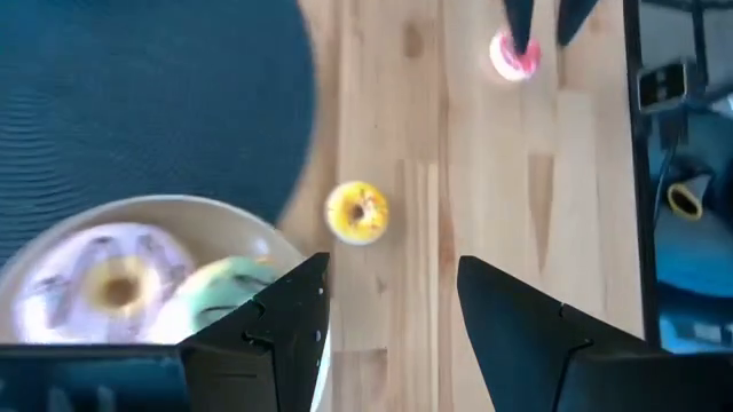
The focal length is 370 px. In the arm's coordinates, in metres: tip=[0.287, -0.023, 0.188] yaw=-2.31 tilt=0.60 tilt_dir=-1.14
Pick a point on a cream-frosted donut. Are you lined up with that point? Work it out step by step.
Cream-frosted donut: at (105, 278)
Going straight down, the gripper lands at: (320, 281)
Gap right in the image ≈ -0.133 m
Gap up in the image ≈ 0.000 m
Image right, in the arm's axes = (cos(yaw), sin(yaw)) = (cos(-2.31), sin(-2.31)) = (-0.674, -0.739)
Image up, in the arm's axes = (-sin(yaw), cos(yaw)) = (0.739, -0.674)
Move = gap right * image right + gap up * image up = -0.133 * (-0.674, -0.739) + 0.000 * (0.739, -0.674) = (0.090, 0.098) m
New position = tip + move = (0.287, -0.023) + (0.090, 0.098) = (0.377, 0.075) m
Distance to move = sqrt(0.090^2 + 0.098^2) = 0.133 m
Lined up (within 0.02 m)? 0.133 >= 0.02, so no
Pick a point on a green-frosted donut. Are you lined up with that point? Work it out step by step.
Green-frosted donut: at (225, 293)
Going straight down, the gripper lands at: (320, 281)
Gap right in the image ≈ -0.064 m
Gap up in the image ≈ -0.008 m
Image right, in the arm's axes = (cos(yaw), sin(yaw)) = (cos(-2.31), sin(-2.31)) = (-0.674, -0.739)
Image up, in the arm's axes = (-sin(yaw), cos(yaw)) = (0.739, -0.674)
Move = gap right * image right + gap up * image up = -0.064 * (-0.674, -0.739) + (-0.008) * (0.739, -0.674) = (0.037, 0.053) m
New position = tip + move = (0.287, -0.023) + (0.037, 0.053) = (0.324, 0.030) m
Distance to move = sqrt(0.037^2 + 0.053^2) = 0.065 m
Lined up (within 0.02 m)? 0.065 >= 0.02, so no
